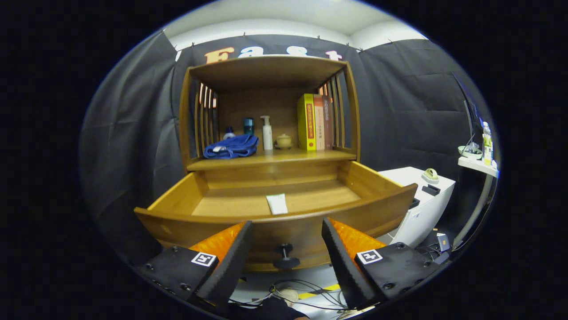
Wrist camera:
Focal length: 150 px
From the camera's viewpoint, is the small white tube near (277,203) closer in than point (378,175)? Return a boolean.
False
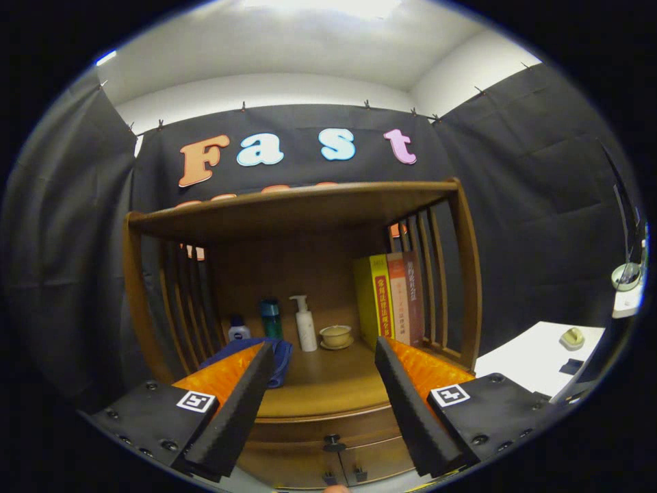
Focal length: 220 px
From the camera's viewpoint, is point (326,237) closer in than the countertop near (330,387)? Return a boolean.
False
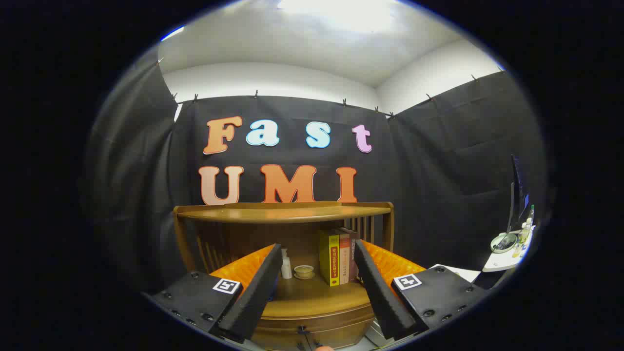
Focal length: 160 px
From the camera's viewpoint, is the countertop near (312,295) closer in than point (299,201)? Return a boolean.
True
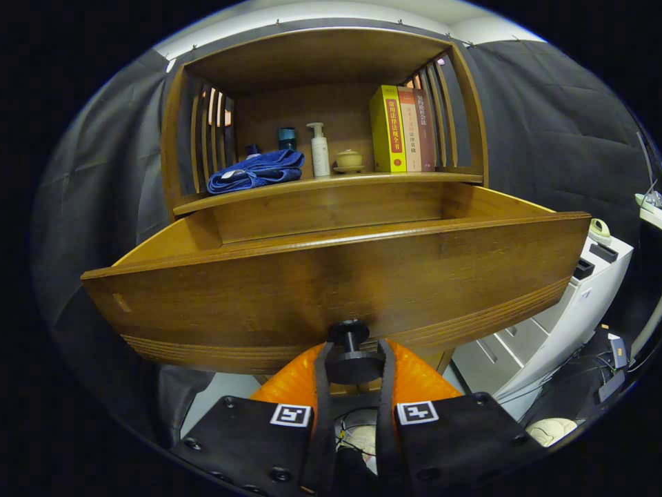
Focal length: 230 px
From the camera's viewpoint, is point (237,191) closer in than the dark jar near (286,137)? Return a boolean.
True
